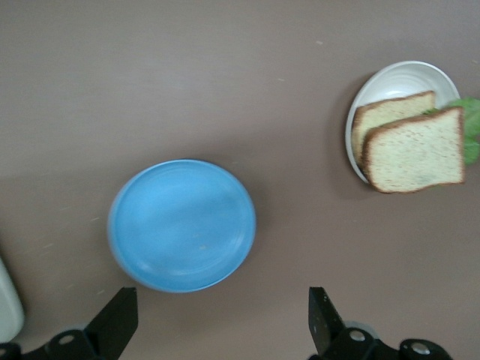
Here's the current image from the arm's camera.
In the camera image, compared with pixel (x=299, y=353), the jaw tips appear higher.
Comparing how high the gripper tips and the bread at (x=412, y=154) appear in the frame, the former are lower.
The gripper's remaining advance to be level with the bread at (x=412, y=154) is 0.265 meters.
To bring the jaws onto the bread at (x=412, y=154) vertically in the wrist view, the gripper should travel 0.082 meters up.
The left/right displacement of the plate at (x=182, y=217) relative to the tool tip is 0.077 meters left.
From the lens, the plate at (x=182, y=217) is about 0.422 meters away.
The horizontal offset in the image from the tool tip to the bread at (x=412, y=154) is 0.258 meters right.
